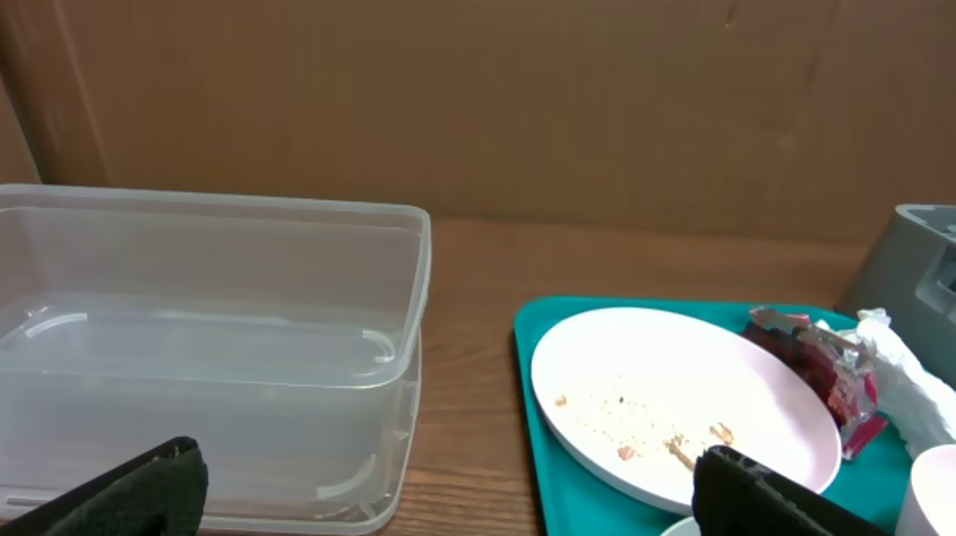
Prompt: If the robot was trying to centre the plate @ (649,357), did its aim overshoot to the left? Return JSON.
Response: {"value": "yes"}

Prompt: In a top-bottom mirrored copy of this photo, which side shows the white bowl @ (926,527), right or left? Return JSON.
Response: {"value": "right"}

